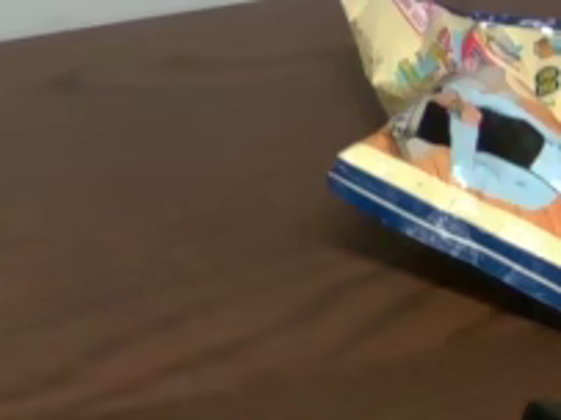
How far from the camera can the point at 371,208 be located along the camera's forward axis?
0.353 metres

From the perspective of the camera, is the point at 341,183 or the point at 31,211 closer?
the point at 341,183

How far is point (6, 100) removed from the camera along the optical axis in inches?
20.34

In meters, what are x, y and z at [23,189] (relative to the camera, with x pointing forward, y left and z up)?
(0.440, 0.129, 0.010)

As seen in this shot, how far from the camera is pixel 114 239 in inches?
16.09

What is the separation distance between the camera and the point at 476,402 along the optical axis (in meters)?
0.342

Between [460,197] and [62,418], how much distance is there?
0.165 metres

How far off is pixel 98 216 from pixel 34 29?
228 mm

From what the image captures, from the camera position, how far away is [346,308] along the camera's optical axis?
38.0 cm

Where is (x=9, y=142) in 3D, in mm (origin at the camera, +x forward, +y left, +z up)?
(477, 148, 37)

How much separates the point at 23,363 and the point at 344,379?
0.392 feet

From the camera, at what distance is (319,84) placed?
21.20 inches

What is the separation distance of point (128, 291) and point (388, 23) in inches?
7.52

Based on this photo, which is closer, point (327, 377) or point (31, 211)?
point (327, 377)

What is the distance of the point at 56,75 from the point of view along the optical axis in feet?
1.790

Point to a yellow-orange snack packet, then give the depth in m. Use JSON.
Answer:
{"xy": [501, 158], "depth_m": 0.367}

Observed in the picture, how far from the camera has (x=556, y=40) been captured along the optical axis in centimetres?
46.9
